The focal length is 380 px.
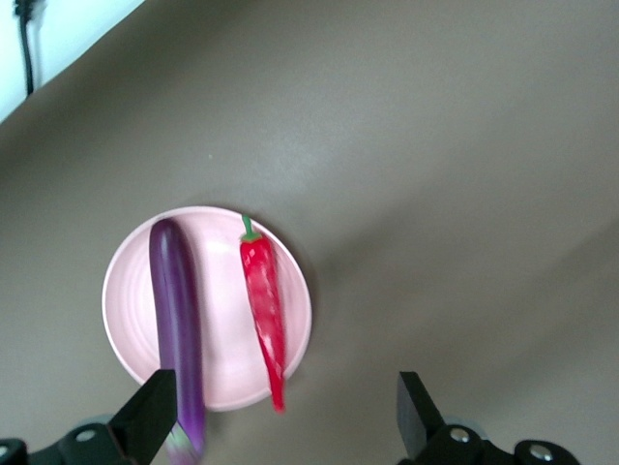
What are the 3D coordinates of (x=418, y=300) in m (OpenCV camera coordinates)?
(0.105, 0.063, 0.371)

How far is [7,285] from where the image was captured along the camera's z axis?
38.0cm

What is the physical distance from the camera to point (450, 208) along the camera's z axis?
358 mm

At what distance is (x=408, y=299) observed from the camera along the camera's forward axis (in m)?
0.371

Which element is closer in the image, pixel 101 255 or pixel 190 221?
pixel 190 221

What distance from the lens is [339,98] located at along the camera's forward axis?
1.140 feet

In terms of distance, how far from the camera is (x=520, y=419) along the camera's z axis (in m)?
0.384

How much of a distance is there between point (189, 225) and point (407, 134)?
8.73 inches

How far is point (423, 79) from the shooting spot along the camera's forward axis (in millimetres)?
343

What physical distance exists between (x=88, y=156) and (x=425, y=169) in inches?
12.76

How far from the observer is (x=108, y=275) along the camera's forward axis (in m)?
0.349

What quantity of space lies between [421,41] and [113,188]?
322 millimetres

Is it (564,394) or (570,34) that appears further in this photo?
(564,394)

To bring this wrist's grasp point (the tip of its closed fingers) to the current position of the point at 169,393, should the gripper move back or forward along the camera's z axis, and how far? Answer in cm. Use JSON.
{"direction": "back", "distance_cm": 2.1}

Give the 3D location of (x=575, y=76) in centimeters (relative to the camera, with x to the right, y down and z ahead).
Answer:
(24.0, -14.6, 33.8)

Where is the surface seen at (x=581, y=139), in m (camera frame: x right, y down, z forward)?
(0.251, -0.091, 0.346)

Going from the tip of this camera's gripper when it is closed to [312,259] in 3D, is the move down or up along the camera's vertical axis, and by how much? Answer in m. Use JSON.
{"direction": "up", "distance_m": 0.040}

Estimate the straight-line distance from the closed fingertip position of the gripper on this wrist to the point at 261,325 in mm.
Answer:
191

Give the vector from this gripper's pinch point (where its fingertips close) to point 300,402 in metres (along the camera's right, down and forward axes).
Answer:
(-0.002, 0.110, 0.224)

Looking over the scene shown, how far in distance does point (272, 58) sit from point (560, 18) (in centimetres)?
26.1

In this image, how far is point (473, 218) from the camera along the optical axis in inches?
14.11

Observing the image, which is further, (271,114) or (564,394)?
(564,394)

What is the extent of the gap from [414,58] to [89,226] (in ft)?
1.151

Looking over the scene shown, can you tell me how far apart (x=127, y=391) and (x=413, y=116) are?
1.316ft

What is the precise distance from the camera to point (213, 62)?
1.137 feet
